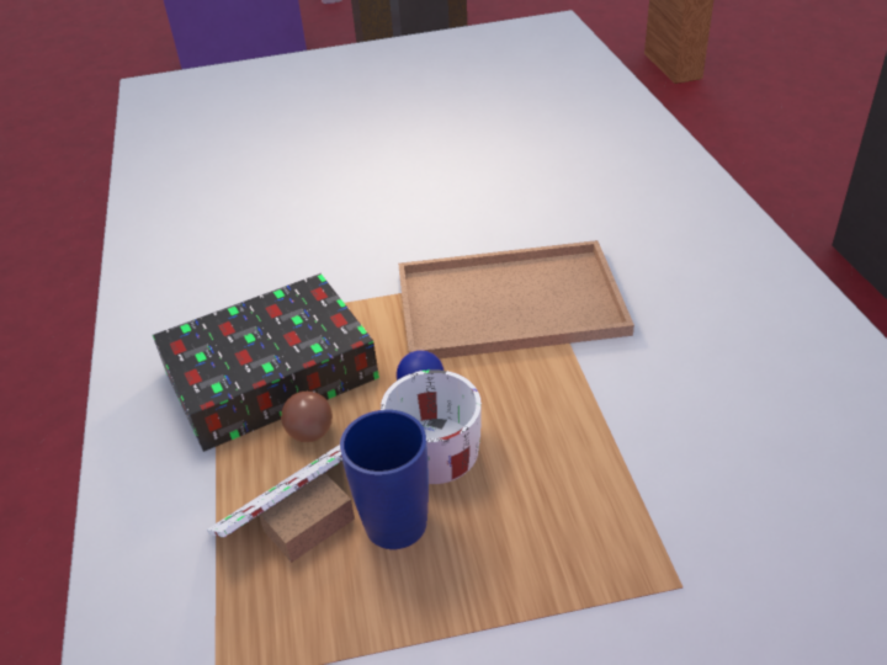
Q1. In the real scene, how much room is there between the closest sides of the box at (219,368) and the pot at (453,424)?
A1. about 8 cm

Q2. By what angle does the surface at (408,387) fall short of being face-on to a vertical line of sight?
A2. about 88 degrees

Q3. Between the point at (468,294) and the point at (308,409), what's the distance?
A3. about 31 cm

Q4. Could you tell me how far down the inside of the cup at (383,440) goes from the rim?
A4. about 12 cm

